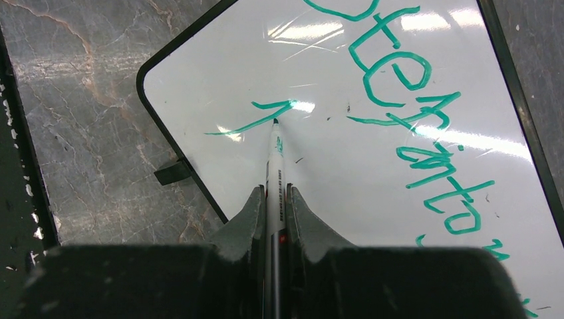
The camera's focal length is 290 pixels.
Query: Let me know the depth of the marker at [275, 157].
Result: 15.8cm
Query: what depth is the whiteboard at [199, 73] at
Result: 18.9cm
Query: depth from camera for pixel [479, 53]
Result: 14.5cm
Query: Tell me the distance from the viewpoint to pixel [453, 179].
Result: 17.4cm
